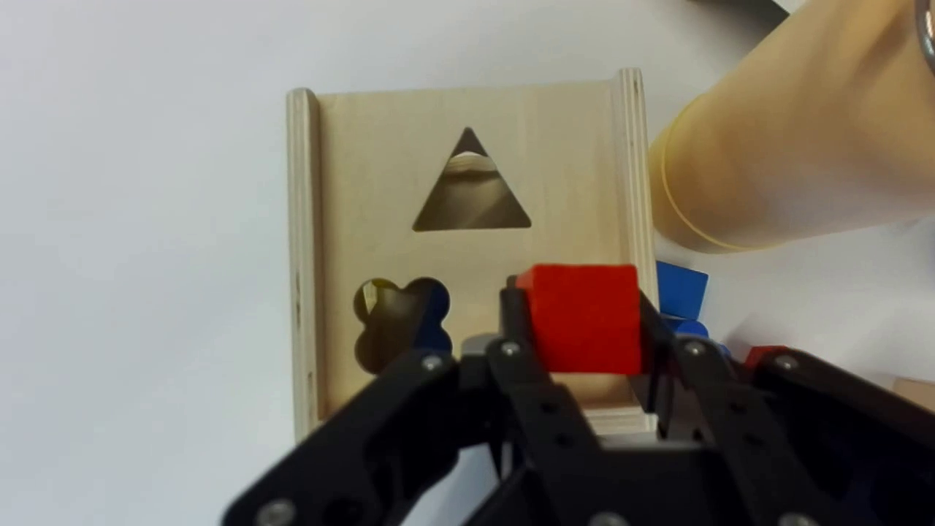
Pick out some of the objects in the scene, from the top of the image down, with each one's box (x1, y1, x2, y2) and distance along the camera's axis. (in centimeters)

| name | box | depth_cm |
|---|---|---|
| beige cylindrical container | [650, 0, 935, 252] | 16.5 |
| wooden shape sorter box | [288, 69, 657, 438] | 21.7 |
| blue block | [657, 261, 709, 320] | 32.4 |

